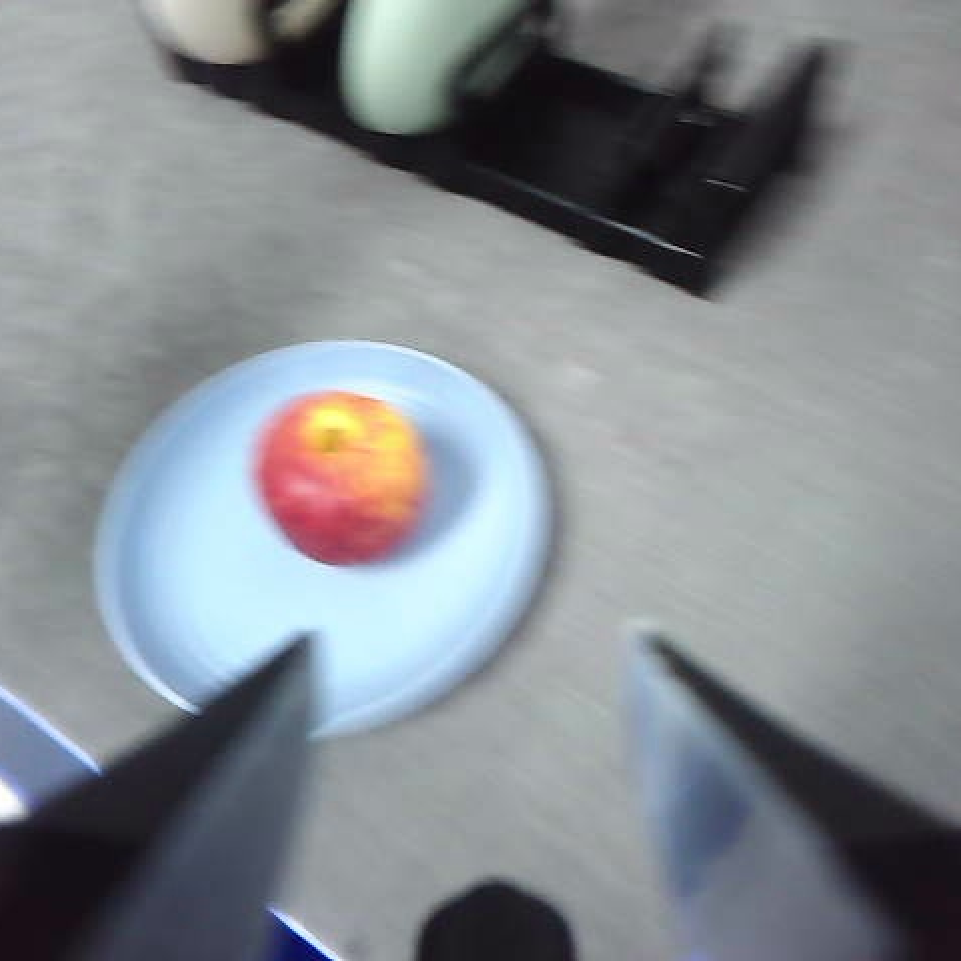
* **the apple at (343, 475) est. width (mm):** 71
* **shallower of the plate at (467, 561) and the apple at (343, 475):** apple
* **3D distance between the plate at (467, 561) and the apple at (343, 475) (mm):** 88
